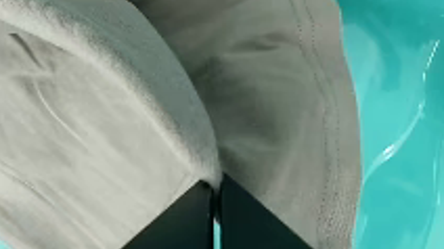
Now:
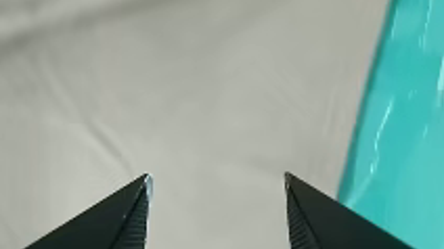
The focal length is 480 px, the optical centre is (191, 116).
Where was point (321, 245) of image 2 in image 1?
on the gripper
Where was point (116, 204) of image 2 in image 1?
on the gripper
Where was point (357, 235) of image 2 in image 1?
on the gripper
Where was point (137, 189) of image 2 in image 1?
on the gripper
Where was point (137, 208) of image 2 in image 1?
on the gripper
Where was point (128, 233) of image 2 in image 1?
on the gripper
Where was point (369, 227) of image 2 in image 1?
on the gripper
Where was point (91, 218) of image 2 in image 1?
on the gripper
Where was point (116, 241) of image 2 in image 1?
on the gripper
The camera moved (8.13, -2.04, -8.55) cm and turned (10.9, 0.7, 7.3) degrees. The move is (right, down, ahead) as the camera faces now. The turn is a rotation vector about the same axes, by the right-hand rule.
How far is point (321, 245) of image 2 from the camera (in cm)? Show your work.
In image 1: it moves with the camera, so can't triangulate
Depth ≈ 12.4 cm
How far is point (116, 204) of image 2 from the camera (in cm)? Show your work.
In image 1: it moves with the camera, so can't triangulate
Depth ≈ 13.9 cm
